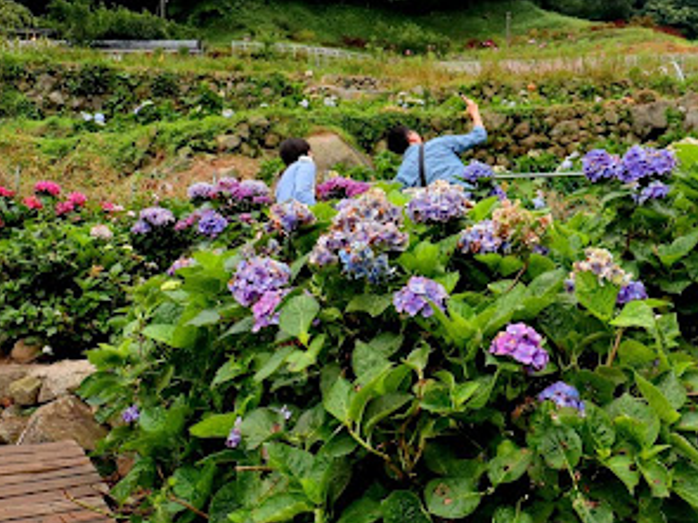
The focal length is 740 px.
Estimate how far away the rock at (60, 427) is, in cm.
318.7
